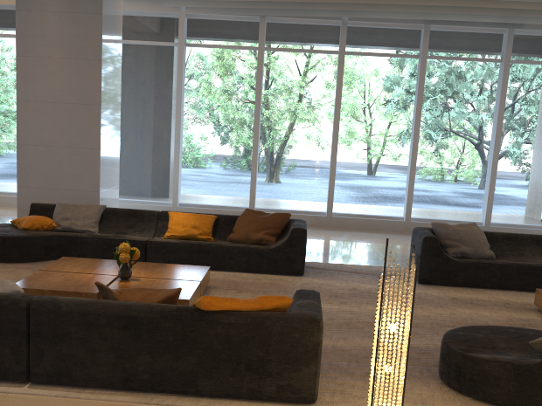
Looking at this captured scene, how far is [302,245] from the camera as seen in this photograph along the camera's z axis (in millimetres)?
9049

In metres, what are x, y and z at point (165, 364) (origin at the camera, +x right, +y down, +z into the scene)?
(-0.67, 1.02, 4.83)

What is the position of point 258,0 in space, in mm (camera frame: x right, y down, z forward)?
(-214, -3238, 12927)

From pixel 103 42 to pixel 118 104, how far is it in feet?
4.28

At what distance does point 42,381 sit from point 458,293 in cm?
522

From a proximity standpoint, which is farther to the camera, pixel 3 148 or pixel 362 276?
pixel 3 148

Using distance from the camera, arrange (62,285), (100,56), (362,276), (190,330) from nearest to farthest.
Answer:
(190,330) < (62,285) < (362,276) < (100,56)

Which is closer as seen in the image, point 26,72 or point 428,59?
point 26,72

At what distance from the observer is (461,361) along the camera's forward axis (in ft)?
17.2

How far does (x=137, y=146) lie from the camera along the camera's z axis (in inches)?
552

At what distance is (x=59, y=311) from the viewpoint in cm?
483

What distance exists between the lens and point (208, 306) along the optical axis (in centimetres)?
479

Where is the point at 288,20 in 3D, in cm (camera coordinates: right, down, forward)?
(29, -308, 1365)

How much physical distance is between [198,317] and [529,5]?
9.45 metres

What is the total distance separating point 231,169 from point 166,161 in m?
1.17

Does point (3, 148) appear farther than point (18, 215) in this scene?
Yes

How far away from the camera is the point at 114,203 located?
12.4m

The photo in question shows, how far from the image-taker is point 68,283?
6.99m

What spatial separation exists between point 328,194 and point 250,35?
305 centimetres

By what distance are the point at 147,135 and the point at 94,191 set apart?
279 centimetres

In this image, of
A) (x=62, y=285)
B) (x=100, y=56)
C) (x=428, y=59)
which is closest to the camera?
(x=62, y=285)

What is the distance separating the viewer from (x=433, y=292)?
8.63m

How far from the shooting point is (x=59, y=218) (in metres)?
9.50
